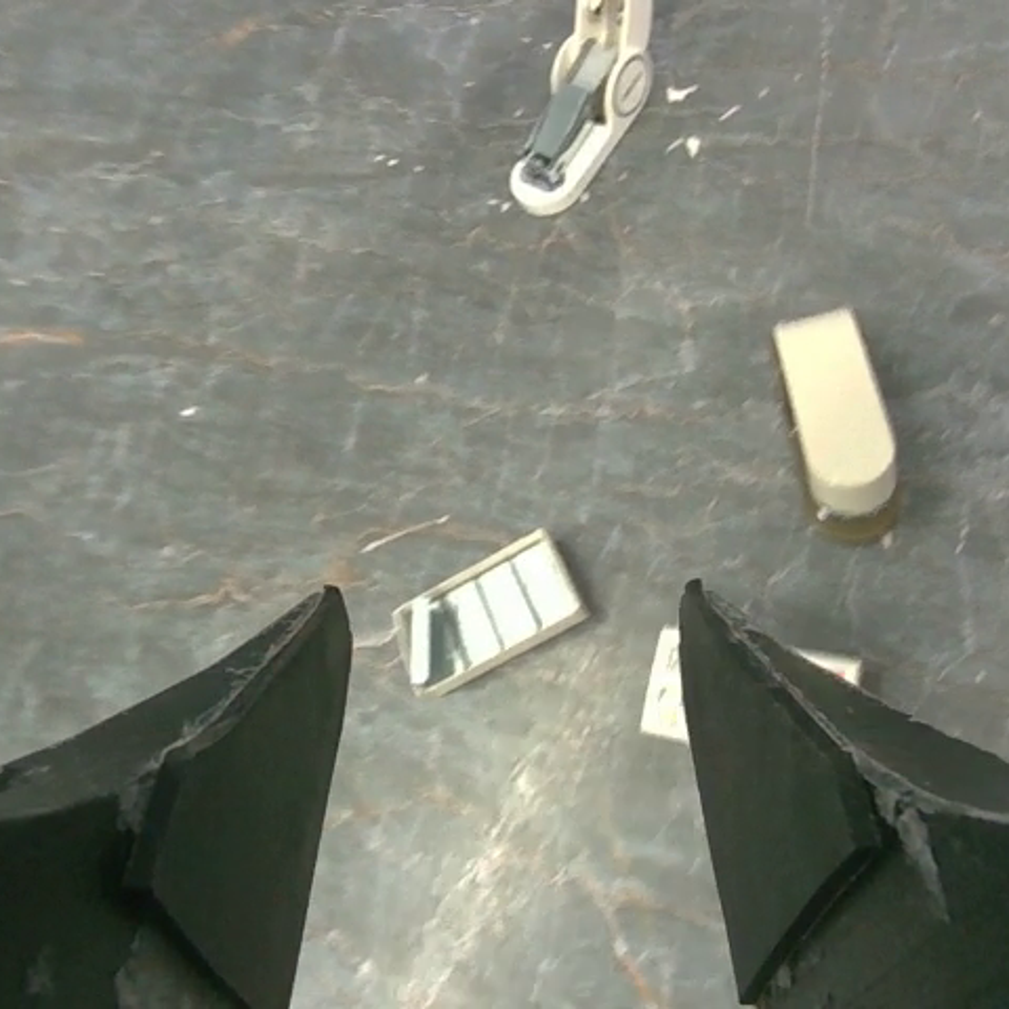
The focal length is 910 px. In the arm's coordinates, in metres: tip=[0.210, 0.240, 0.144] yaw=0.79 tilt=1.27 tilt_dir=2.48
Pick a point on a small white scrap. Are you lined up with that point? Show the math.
Small white scrap: pixel (659, 726)
Going straight down, the gripper lands at: (659, 708)
Offset right in the image ≈ 0.000 m
Offset up in the image ≈ -0.004 m
Image right, in the arm's axes = (cos(yaw), sin(yaw)) = (cos(0.79), sin(0.79)) = (0.704, 0.710)
Image up, in the arm's axes = (-sin(yaw), cos(yaw)) = (-0.710, 0.704)
Move = offset right · image right + offset up · image up = 0.000 · (0.704, 0.710) + (-0.004) · (-0.710, 0.704) = (0.003, -0.003) m
New position = tip + move = (0.210, 0.240) + (0.003, -0.003) = (0.213, 0.237) m
Distance to move = √(0.003² + (-0.003)²) = 0.004 m
Lined up (within 0.02 m)? 0.004 < 0.02, so yes
